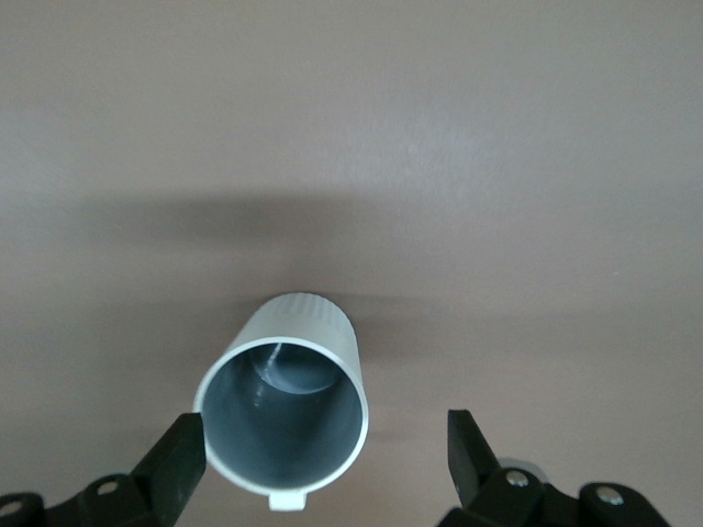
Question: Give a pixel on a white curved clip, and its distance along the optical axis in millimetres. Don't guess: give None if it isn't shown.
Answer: None

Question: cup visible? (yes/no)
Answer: yes

